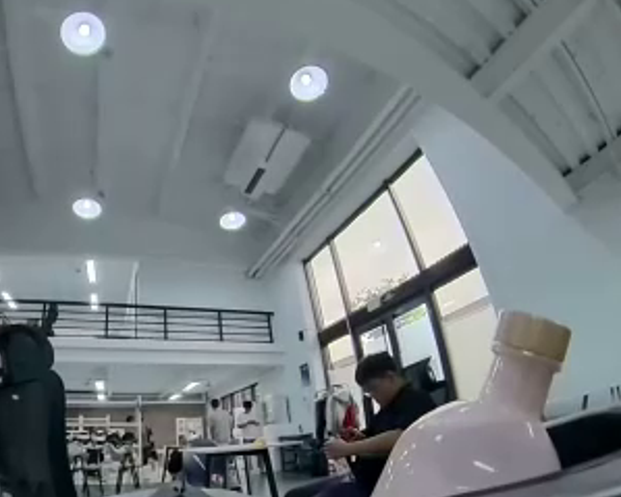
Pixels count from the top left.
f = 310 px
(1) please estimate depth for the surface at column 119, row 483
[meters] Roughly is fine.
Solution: 3.12 m
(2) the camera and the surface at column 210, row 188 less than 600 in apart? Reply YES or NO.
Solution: YES
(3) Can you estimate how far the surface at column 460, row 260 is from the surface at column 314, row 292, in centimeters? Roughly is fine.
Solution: 320 cm
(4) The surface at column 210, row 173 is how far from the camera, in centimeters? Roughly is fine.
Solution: 624 cm
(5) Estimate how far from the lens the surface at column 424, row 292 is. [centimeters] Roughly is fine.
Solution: 483 cm
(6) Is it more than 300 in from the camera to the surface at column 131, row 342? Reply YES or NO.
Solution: NO
